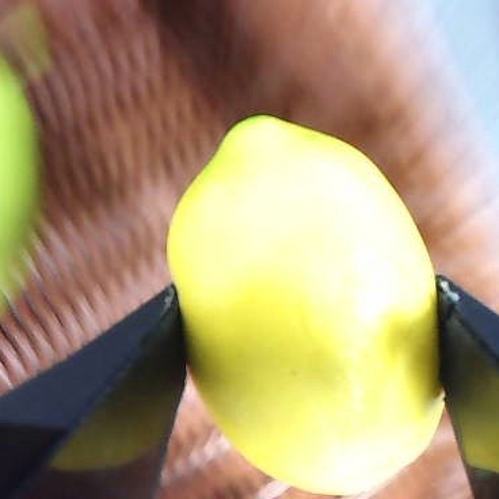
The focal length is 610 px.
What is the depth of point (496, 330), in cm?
10.5
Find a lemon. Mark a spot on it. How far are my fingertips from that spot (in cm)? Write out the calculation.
Where the fingertips would meet: pixel (310, 298), depth ≈ 13.3 cm
Lemon: pixel (298, 262), depth ≈ 10.6 cm
Ahead = object depth − fingertip depth = 10.6 − 13.3 = -2.7 cm
Right of the fingertips ≈ -0.2 cm
Down from the fingertips ≈ -1.2 cm
Straight-line distance = √(ahead² + right² + down²) = √((-2.7)² + (-0.2)² + (-1.2)²) = 3.0 cm
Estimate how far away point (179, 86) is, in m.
0.212
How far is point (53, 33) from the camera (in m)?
0.199
